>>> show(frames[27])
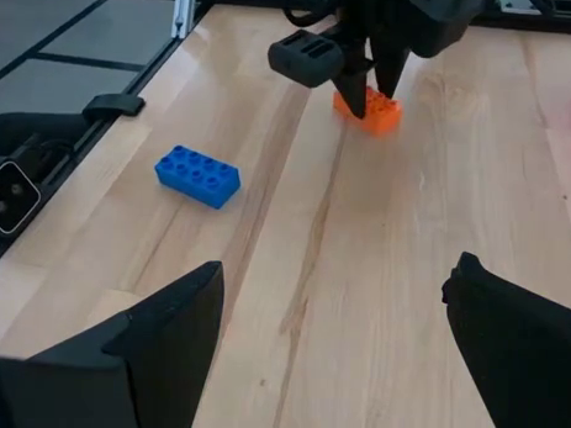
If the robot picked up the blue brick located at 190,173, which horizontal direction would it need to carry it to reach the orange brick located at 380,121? right
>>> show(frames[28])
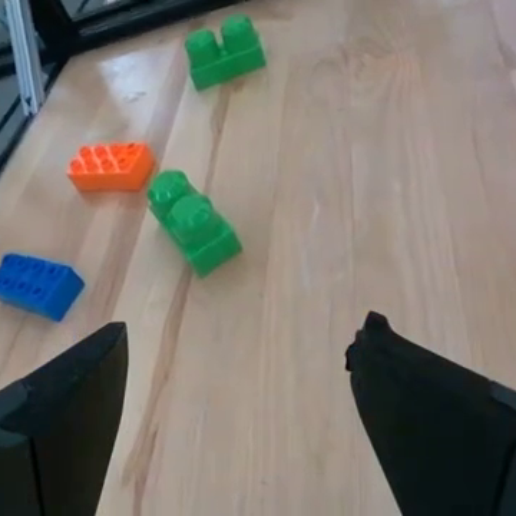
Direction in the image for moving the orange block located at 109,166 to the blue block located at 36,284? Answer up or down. down
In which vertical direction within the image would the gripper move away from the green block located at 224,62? down
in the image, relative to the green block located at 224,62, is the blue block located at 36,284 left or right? left
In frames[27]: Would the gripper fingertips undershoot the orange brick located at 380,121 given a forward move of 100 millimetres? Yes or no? yes
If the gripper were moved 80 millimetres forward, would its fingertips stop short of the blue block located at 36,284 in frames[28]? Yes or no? yes
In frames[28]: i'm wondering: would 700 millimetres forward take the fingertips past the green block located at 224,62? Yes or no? yes
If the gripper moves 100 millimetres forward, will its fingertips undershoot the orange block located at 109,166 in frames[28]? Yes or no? yes
